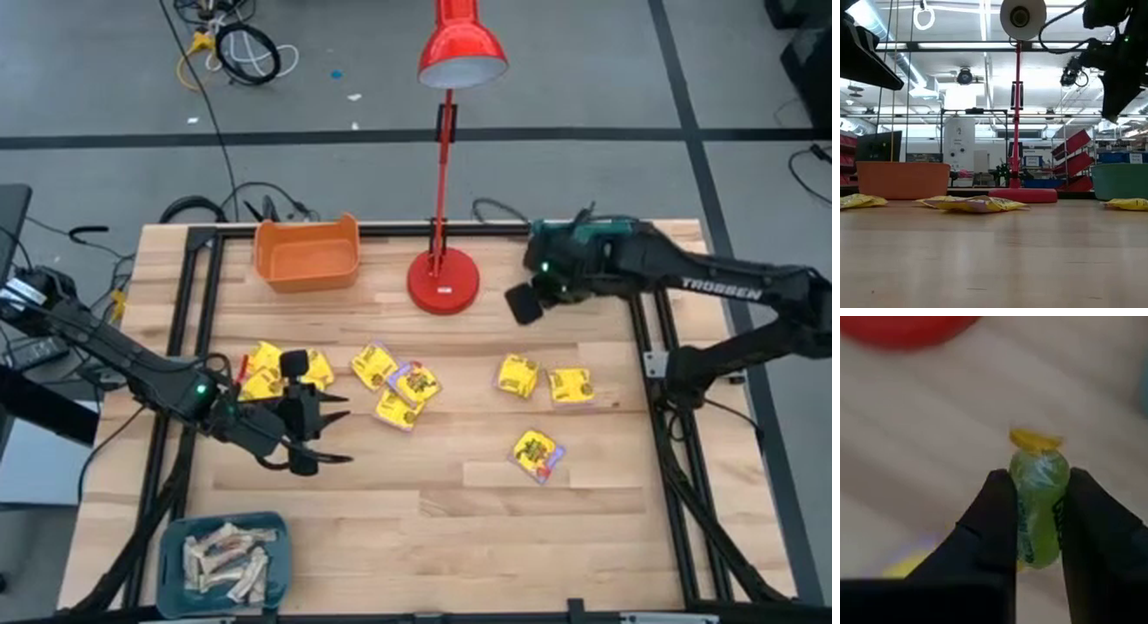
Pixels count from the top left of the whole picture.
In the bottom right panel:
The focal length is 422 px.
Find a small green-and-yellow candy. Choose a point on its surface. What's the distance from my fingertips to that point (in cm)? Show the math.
Where the fingertips would meet: pixel (1030, 486), depth ≈ 10.9 cm
Small green-and-yellow candy: pixel (1037, 487), depth ≈ 9.7 cm
Forward = object depth − fingertip depth = 9.7 − 10.9 = -1.2 cm
Right of the fingertips ≈ 0.0 cm
Down from the fingertips ≈ -0.2 cm
Total distance = √(forward² + right² + down²) = √((-1.2)² + 0.0² + (-0.2)²) = 1.2 cm
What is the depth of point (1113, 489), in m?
0.264
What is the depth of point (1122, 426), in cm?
26.9
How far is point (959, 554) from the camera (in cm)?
6.4
